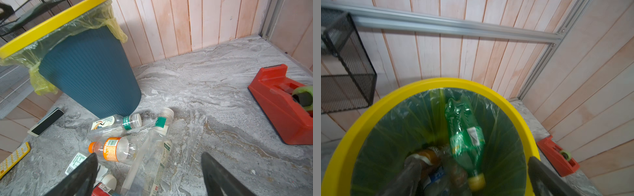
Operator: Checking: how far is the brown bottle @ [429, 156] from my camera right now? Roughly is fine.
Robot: 271 mm
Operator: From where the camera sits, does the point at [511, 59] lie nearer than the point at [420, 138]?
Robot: nope
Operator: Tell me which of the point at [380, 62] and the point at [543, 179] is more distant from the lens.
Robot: the point at [380, 62]
